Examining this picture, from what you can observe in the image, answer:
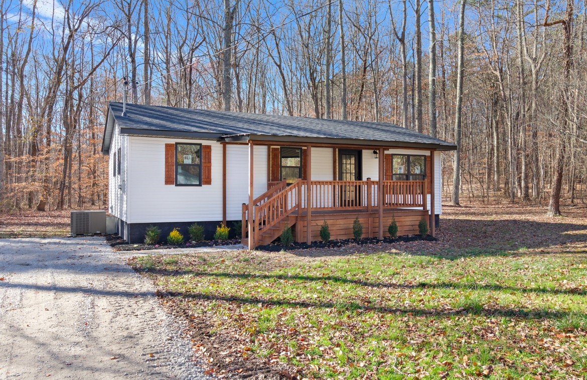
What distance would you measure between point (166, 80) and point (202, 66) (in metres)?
3.04

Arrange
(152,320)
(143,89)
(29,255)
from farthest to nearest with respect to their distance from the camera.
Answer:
(143,89)
(29,255)
(152,320)

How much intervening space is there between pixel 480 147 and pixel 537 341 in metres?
33.1

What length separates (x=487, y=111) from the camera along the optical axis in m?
30.5

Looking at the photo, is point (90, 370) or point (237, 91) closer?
point (90, 370)

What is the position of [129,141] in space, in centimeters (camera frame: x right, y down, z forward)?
(-473, -139, 1134)

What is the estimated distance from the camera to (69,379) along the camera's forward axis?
360cm

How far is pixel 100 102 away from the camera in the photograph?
1095 inches

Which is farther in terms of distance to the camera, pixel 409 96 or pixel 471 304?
pixel 409 96

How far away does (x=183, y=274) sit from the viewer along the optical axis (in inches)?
303

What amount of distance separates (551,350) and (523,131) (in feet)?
70.9

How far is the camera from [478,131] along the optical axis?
35156mm

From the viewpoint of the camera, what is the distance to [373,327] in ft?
15.6

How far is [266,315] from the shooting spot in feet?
17.3

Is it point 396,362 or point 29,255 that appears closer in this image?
point 396,362

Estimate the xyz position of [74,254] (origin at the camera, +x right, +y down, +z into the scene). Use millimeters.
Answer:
(-5527, 1630, 9922)

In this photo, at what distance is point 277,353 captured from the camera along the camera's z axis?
13.7 feet

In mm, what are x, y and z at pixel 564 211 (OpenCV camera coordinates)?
(12947, 1030, 18812)

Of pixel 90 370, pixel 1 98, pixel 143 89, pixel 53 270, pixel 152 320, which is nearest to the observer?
pixel 90 370

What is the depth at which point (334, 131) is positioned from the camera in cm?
1389

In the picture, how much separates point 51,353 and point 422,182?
38.3 ft

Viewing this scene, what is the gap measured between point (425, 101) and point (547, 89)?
15.2 m

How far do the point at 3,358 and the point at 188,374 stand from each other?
6.50 ft
